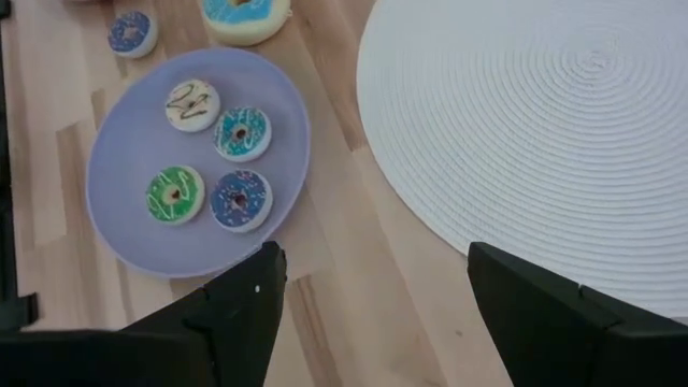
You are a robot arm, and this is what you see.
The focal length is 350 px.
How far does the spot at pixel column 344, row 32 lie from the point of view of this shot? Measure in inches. 12.5
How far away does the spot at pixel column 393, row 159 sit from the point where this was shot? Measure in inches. 10.8
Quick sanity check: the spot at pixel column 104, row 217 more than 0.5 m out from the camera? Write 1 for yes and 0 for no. 0
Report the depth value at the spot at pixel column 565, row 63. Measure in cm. 27.2
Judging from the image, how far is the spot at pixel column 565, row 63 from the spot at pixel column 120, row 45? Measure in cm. 40.2
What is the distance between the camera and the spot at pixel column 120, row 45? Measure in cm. 34.1
